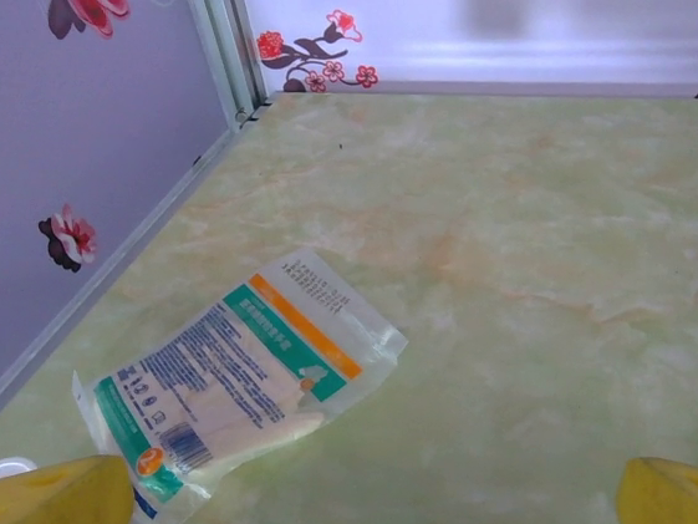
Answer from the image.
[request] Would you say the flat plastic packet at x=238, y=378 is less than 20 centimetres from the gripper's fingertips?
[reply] yes
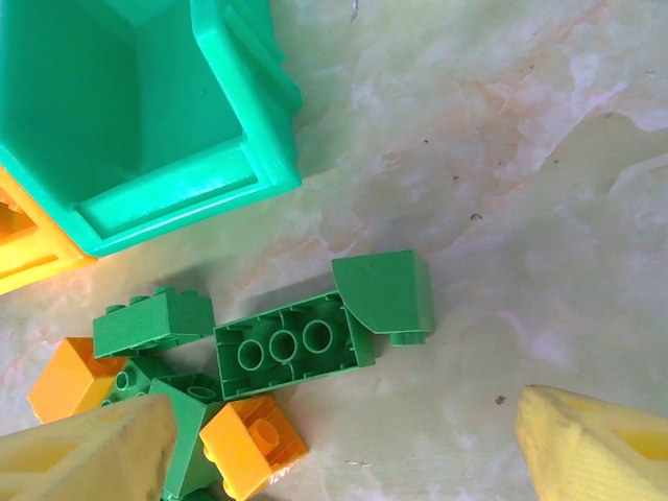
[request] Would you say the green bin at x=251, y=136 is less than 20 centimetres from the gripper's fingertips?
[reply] yes
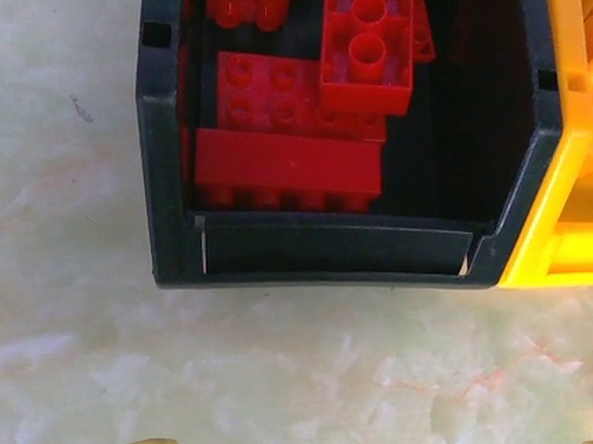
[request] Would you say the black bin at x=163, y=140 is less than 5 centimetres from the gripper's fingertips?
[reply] no
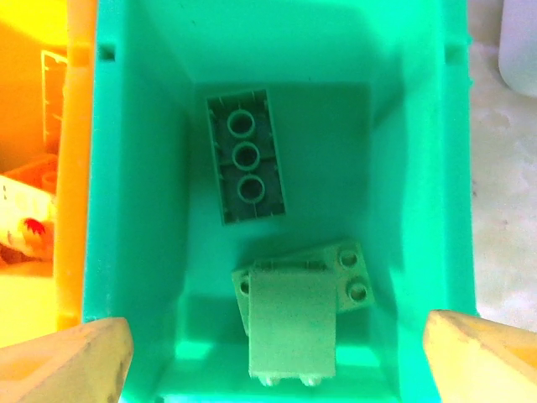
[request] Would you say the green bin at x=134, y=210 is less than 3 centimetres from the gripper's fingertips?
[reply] no
